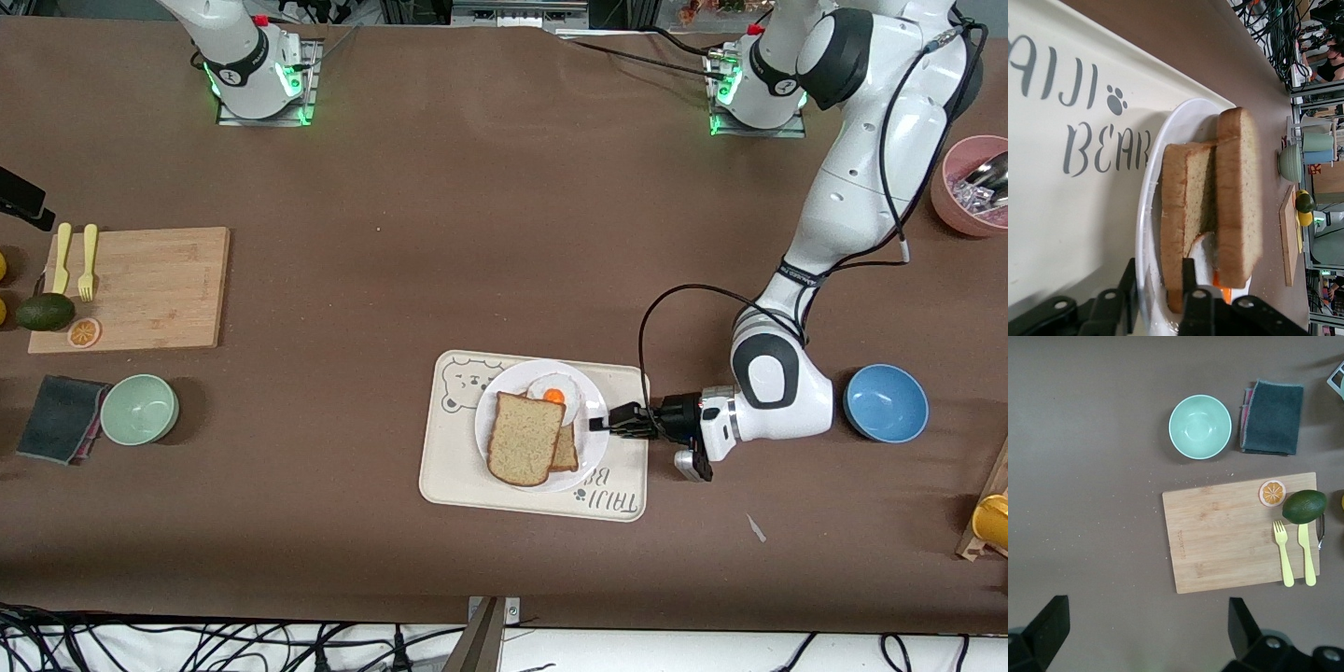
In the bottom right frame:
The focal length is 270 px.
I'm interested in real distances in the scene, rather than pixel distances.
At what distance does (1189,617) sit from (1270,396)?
1.712ft

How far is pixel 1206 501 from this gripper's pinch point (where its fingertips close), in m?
0.43

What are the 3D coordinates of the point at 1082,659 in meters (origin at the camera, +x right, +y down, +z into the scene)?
(-0.234, 0.390, 0.664)

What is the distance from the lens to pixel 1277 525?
588 mm

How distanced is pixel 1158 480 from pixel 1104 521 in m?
0.15

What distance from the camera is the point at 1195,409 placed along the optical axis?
21.16 inches

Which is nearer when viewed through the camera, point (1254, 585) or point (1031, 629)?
point (1031, 629)

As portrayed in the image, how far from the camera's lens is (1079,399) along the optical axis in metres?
0.56

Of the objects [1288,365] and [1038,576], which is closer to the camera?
[1288,365]

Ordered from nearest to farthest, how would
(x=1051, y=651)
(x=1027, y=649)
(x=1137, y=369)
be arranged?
1. (x=1027, y=649)
2. (x=1051, y=651)
3. (x=1137, y=369)

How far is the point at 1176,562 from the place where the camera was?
607 mm

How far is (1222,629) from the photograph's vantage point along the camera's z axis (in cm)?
65.1

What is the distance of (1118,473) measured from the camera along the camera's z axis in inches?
22.99

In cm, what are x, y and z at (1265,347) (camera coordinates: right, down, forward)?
(18.0, -31.4, 54.4)

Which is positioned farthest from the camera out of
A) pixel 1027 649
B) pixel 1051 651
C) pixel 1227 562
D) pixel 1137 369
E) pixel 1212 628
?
pixel 1212 628

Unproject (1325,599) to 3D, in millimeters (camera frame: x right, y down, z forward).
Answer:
(351, 225, 639)

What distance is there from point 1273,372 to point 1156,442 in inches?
10.96

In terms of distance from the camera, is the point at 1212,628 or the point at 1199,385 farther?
the point at 1212,628

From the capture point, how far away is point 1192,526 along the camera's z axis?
0.59 m

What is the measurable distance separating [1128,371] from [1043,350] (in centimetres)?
17.8

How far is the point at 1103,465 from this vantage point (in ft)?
1.90

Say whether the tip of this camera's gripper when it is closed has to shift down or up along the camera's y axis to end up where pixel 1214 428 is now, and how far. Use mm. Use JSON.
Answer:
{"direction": "up", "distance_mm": 212}

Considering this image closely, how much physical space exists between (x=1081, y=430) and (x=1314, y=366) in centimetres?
49.6

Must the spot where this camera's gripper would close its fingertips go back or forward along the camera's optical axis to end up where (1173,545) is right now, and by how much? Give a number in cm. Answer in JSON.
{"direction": "forward", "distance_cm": 43.6}

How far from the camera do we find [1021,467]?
57.9 centimetres

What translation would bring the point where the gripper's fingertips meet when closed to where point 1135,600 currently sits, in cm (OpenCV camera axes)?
(-8.1, 16.7, 47.3)

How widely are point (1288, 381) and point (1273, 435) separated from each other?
11.4 centimetres
